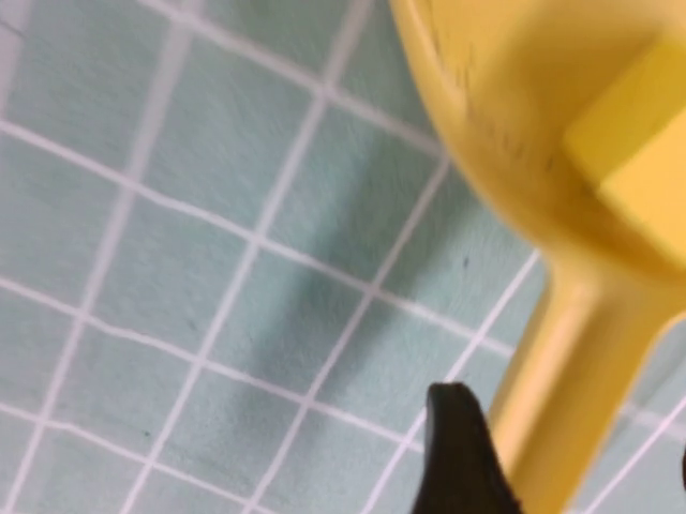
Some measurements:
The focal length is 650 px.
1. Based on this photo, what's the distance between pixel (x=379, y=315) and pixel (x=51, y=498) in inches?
Around 5.8 inches.
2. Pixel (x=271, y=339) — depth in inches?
Around 8.6 inches.
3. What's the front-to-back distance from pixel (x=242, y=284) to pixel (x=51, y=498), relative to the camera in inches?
Around 1.6 inches.
